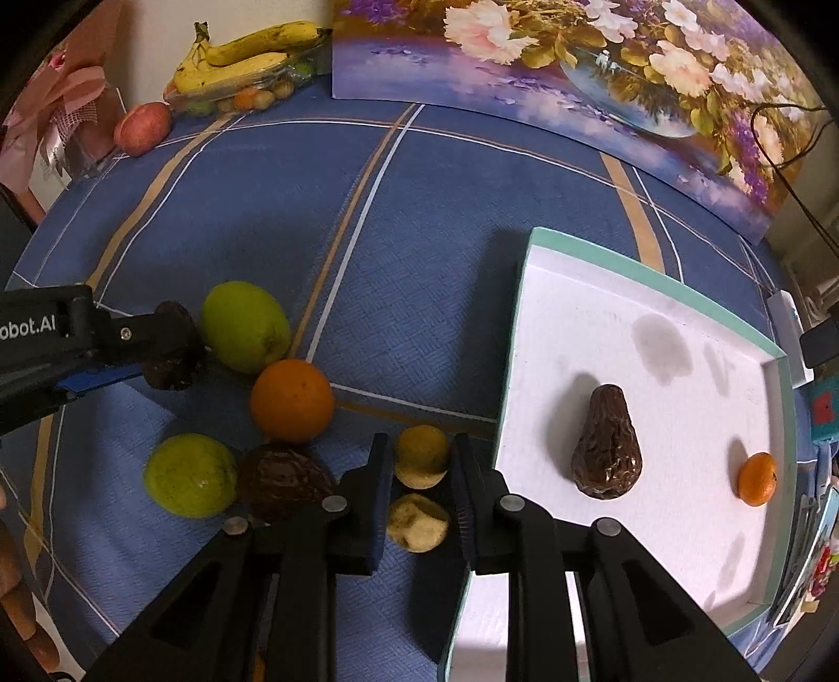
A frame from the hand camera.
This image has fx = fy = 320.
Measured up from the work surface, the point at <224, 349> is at 25 millimeters.
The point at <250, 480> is 25 millimeters above the work surface.
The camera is 144 millimeters above the work surface.
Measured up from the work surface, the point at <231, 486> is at 19 millimeters.
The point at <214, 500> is 23 millimeters above the work surface.
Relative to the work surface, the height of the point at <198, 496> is 29 millimeters.
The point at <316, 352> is 0 millimeters above the work surface.
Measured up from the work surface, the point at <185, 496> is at 30 millimeters.
